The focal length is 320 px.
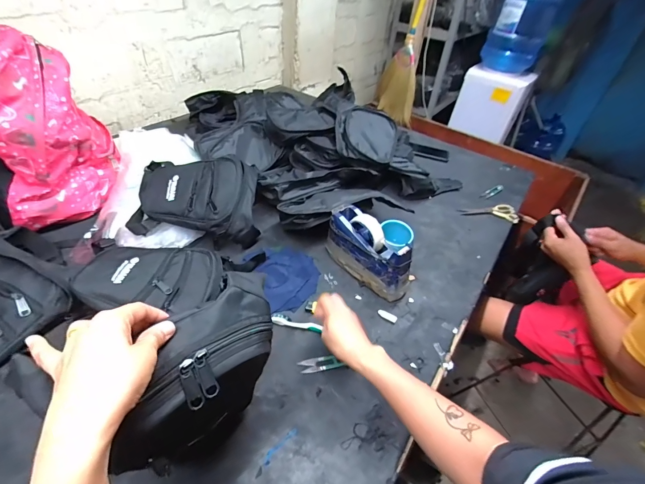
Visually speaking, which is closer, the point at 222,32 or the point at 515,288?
the point at 515,288

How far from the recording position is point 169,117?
1217 mm

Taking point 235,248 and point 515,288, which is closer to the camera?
point 235,248

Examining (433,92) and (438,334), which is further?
(433,92)

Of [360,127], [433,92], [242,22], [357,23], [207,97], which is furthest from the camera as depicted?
[433,92]

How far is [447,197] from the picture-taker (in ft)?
3.10

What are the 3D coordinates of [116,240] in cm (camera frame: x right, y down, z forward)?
(-45.5, -0.2, 69.7)

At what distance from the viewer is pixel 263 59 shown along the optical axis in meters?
1.44

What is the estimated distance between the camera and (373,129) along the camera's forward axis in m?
0.93

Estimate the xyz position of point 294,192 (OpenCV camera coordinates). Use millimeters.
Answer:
(-72, -127, 813)

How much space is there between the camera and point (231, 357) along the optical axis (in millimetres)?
309

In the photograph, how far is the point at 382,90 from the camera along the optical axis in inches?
78.46

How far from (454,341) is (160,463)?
1.652ft

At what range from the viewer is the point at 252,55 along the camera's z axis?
1387mm

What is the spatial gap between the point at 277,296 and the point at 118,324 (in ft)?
1.29

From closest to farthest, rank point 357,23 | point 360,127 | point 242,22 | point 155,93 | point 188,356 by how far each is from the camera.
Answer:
point 188,356, point 360,127, point 155,93, point 242,22, point 357,23

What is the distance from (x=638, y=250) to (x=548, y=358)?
35.5cm

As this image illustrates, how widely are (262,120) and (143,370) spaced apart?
34.81 inches

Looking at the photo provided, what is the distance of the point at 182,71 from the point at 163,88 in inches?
4.01

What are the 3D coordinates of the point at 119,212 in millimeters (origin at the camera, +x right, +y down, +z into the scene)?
(-468, -67, 726)

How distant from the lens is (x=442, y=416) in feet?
1.27

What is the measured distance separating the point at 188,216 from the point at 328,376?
445mm

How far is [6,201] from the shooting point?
0.64m
